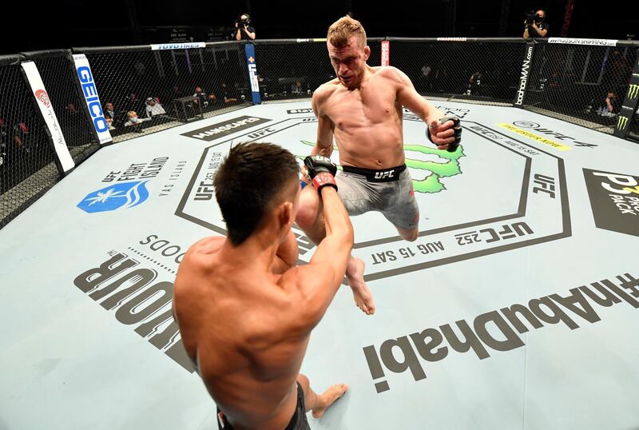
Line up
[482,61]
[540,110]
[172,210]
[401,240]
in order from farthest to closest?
[482,61], [540,110], [172,210], [401,240]

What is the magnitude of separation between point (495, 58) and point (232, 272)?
408 inches

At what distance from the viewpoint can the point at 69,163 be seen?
4.89 m

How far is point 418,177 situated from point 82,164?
194 inches

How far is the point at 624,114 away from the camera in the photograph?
5348 mm

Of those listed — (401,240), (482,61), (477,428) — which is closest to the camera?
(477,428)

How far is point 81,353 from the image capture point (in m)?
2.12

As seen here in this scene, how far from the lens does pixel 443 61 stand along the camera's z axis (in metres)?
9.61

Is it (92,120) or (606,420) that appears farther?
(92,120)

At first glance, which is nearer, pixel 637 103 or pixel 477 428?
pixel 477 428

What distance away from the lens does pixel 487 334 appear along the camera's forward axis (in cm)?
214

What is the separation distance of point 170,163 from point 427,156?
3.78 metres

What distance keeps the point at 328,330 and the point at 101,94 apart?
28.8 ft

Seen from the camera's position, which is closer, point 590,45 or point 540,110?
point 590,45

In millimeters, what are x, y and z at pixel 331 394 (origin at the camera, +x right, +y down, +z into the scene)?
(59, 916, 1752)

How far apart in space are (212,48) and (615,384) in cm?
798

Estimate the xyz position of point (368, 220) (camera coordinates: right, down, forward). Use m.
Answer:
(0.51, 0.05, 3.54)

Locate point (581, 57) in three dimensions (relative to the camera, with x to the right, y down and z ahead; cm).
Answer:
(617, -371, 806)

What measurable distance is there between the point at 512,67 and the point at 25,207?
34.1ft

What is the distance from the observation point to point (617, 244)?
2.93m

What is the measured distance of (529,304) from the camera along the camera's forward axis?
7.73 feet

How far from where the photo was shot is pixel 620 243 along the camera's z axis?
295 cm

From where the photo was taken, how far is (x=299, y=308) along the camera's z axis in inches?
33.9
